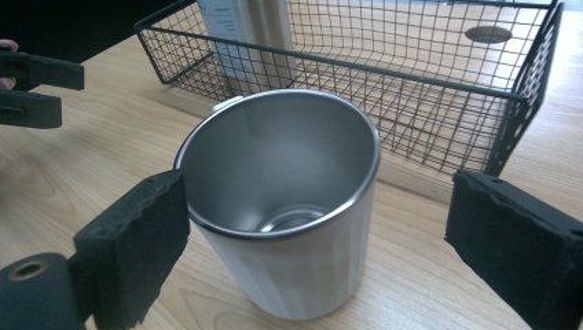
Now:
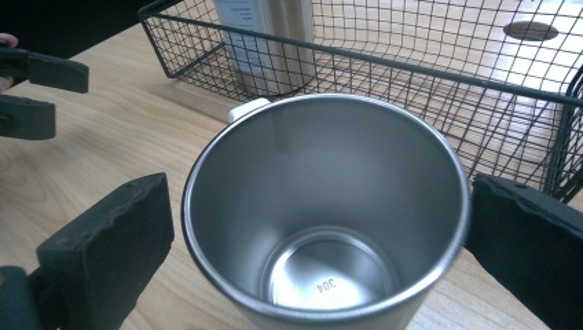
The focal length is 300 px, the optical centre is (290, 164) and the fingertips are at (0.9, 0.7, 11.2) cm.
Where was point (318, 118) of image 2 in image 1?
[281, 110]
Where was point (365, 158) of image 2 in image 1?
[321, 141]
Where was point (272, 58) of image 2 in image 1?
[253, 64]
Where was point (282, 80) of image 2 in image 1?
[263, 83]
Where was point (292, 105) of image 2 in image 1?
[260, 99]
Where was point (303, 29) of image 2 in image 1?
[282, 38]
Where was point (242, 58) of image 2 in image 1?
[227, 64]
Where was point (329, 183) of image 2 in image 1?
[294, 164]
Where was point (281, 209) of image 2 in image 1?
[256, 186]
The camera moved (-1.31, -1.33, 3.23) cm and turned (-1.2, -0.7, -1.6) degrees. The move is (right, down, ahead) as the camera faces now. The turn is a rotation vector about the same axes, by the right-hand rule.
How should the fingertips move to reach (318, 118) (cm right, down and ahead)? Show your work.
Match in image 1: (281, 110)
Lens distortion: small
With the camera's turn undone = (281, 110) rotated by (1.2, 0.7, 1.6) degrees = (286, 103)
Shift in x = 286 − 318 = -32 px
Pixels from centre = 286 − 290 = -4 px
Depth = (focal length × move right − pixels from centre × move ahead) ÷ shift = (300 × (-1.31) − (-4) × 3.23) ÷ (-32) = (-393 − (-12.92)) ÷ (-32) = -380.08 ÷ (-32) = 11.9 cm
Right of the camera = (x − centre x) × depth ÷ focal length = (318 − 290) × 11.9 ÷ 300 = 1.1 cm
Down from the camera = (y − centre y) × depth ÷ focal length = (118 − 164) × 11.9 ÷ 300 = -1.8 cm
Offset = (right, down, depth) − fingertips = (1.1, -1.8, 11.9) − (0.9, 0.7, 11.2) = (0.2, -2.5, 0.7) cm
If I closed now, would that point be between the fingertips? no
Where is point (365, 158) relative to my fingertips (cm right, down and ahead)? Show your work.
Match in image 1: (321, 141)
Lens distortion: small
With the camera's turn undone = (321, 141) rotated by (1.2, 0.7, 1.6) degrees = (325, 136)
Shift in x = 325 − 365 = -40 px
Pixels from centre = 325 − 290 = 35 px
Depth = (focal length × move right − pixels from centre × move ahead) ÷ shift = (300 × (-1.31) − 35 × 3.23) ÷ (-40) = (-393 − 113.05) ÷ (-40) = -506.05 ÷ (-40) = 12.7 cm
Right of the camera = (x − centre x) × depth ÷ focal length = (365 − 290) × 12.7 ÷ 300 = 3.2 cm
Down from the camera = (y − centre y) × depth ÷ focal length = (158 − 164) × 12.7 ÷ 300 = -0.3 cm
Offset = (right, down, depth) − fingertips = (3.2, -0.3, 12.7) − (0.9, 0.7, 11.2) = (2.3, -1.0, 1.5) cm
If I closed now, would that point be between the fingertips? no
